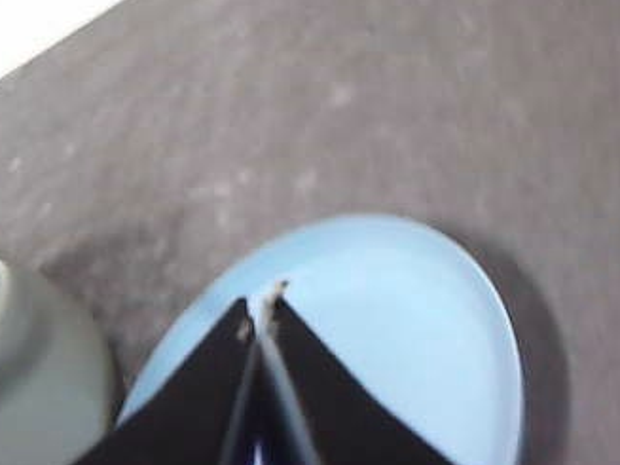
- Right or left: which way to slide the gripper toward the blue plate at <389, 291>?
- right
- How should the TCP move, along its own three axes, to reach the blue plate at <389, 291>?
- right 58 millimetres, then down 120 millimetres, then forward 214 millimetres
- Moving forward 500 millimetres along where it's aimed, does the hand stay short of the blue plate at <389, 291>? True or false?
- false
